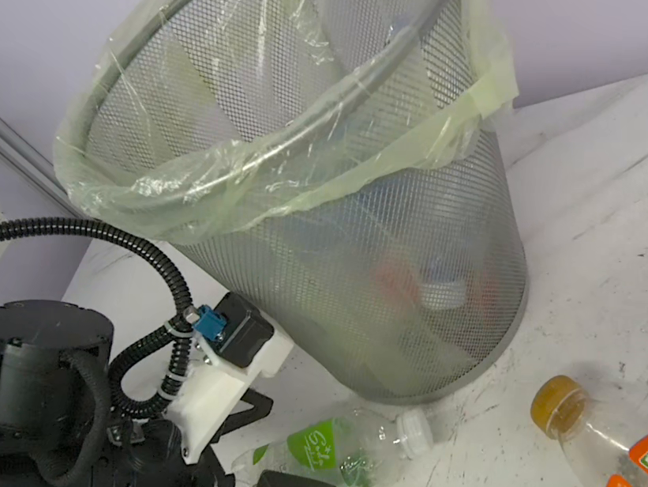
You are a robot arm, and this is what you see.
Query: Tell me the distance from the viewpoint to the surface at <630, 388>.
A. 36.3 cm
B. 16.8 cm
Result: A
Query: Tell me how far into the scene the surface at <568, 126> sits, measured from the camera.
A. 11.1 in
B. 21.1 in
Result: B
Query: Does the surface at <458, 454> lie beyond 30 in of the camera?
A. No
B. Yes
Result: A
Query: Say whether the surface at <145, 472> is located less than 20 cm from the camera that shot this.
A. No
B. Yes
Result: A
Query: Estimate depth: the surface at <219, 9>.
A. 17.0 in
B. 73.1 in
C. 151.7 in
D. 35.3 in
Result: A
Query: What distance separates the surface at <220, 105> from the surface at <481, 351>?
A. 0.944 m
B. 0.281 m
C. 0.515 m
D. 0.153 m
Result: B
